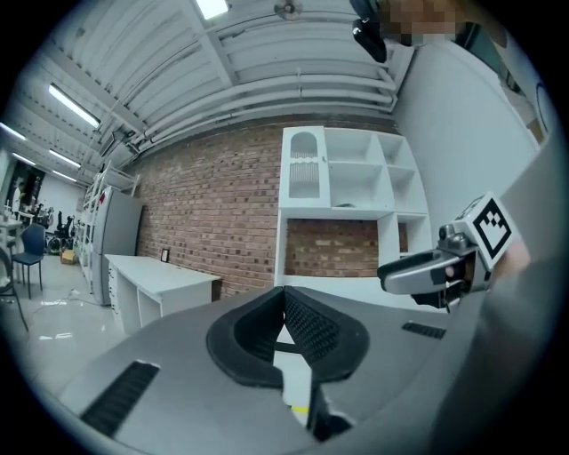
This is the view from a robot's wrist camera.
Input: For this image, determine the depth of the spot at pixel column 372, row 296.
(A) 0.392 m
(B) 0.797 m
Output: B
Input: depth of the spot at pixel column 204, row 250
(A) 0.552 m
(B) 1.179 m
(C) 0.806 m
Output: B
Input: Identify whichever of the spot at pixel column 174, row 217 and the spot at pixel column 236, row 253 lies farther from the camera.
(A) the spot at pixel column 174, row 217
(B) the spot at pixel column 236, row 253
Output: A
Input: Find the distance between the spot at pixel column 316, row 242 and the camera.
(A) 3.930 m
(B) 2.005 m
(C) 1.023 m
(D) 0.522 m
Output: C
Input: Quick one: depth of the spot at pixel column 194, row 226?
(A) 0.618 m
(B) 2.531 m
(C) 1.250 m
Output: C
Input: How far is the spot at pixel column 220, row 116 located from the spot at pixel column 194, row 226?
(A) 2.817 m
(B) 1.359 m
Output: B
